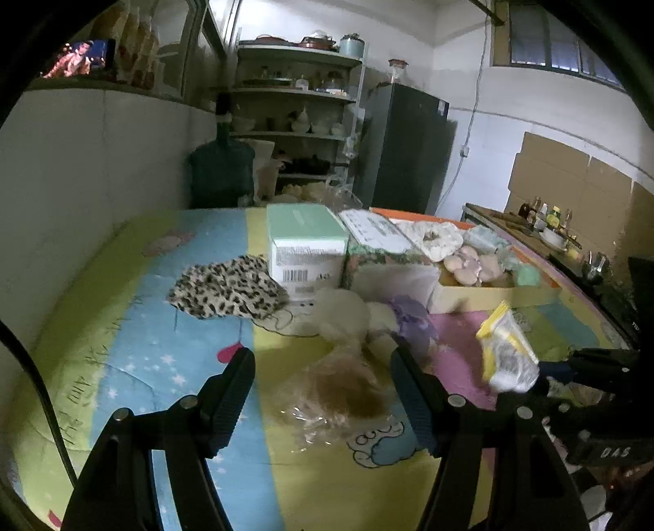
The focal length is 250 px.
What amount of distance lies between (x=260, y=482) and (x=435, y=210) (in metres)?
2.492

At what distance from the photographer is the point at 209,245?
0.298 meters

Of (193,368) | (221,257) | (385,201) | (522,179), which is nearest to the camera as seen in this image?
(193,368)

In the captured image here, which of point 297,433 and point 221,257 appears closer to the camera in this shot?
point 297,433

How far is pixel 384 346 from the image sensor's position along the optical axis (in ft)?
0.542

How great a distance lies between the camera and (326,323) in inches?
6.32

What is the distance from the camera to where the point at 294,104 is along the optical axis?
1672 millimetres

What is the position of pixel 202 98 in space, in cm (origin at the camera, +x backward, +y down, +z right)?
(-112.9, -119.4, -78.4)

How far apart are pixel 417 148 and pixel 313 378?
2.128 m

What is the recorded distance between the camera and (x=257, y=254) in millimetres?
293

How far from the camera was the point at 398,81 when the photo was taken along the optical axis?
157.6cm

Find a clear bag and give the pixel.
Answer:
(339, 392)

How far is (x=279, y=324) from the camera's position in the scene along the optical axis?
20.1 centimetres

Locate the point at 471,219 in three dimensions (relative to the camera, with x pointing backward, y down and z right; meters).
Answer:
(-1.187, -0.360, 0.811)

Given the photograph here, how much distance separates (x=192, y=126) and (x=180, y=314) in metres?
0.947

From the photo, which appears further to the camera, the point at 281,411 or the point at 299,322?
the point at 299,322

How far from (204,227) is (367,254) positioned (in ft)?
0.875

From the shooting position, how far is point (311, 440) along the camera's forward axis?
127 mm
